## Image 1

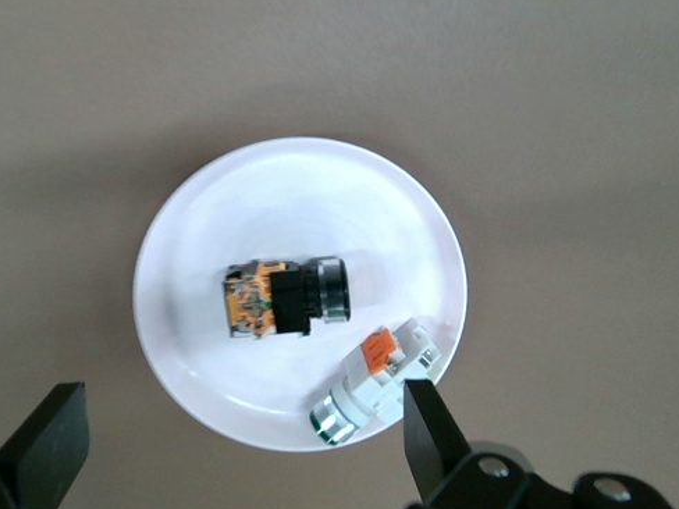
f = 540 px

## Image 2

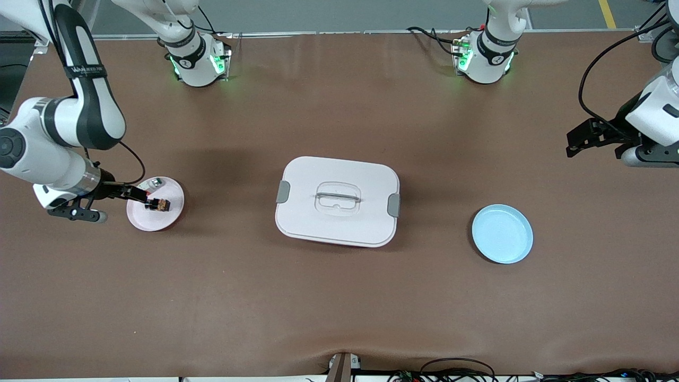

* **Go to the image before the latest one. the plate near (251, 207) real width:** 188 mm
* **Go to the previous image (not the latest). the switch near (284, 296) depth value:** 288 mm
